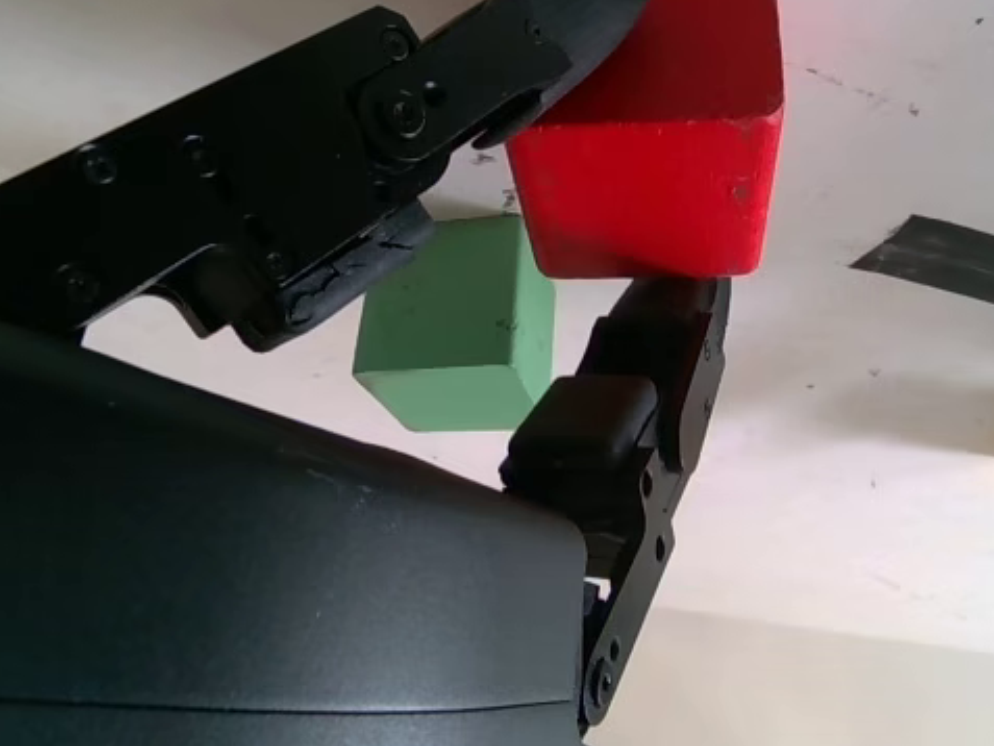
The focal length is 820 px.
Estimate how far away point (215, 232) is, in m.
0.082
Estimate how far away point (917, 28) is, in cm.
16.8
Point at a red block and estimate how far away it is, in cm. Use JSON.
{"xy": [647, 171], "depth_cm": 14.0}
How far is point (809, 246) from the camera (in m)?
0.238
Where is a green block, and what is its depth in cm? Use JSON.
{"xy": [455, 328], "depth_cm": 22.0}
